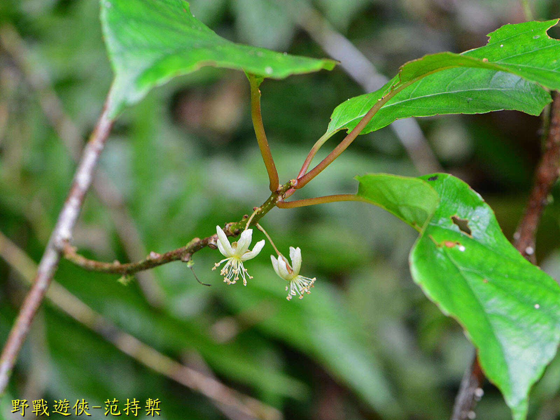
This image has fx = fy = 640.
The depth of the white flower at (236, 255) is 15.6 centimetres.
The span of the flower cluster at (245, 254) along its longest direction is 2.5 centimetres.
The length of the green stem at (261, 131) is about 2.7 centimetres.
